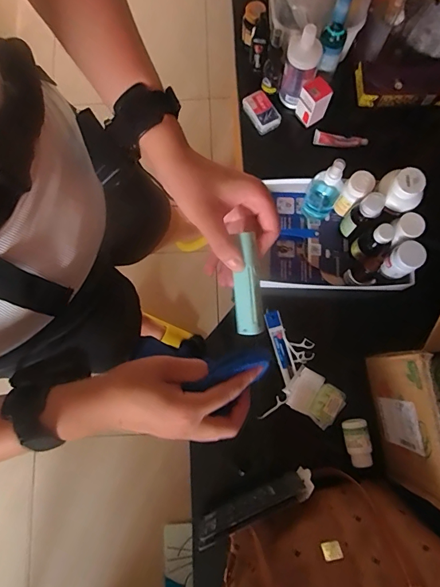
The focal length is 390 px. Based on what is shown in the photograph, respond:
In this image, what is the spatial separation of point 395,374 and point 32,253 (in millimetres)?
527

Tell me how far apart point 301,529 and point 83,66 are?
0.631 m

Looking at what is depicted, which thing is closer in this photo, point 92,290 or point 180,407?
point 180,407

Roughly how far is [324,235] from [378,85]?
307 millimetres

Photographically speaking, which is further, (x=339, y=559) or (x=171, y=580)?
(x=171, y=580)

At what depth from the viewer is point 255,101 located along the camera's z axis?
78.2 cm

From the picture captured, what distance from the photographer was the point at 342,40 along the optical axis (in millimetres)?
690

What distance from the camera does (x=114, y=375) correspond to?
336 mm

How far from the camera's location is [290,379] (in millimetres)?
701

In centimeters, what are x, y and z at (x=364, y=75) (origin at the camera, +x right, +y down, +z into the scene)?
(28.4, -42.7, 77.0)

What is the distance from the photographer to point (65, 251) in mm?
366

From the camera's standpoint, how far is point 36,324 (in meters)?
0.379

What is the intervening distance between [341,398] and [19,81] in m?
0.624

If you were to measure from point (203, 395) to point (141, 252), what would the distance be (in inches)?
17.25

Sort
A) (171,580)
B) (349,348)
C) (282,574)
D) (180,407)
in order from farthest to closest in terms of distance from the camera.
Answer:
(171,580) → (349,348) → (282,574) → (180,407)

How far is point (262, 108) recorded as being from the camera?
2.560 ft

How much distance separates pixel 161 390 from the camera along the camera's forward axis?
330 mm

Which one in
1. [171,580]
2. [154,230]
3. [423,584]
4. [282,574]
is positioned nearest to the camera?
[423,584]

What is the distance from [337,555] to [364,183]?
22.19 inches

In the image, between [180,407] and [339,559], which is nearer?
[180,407]

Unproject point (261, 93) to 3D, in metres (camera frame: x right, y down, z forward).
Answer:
(0.083, -0.399, 0.783)

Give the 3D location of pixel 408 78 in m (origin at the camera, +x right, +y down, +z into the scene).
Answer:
(0.355, -0.404, 0.739)

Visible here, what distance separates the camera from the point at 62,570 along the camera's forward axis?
1.132 meters
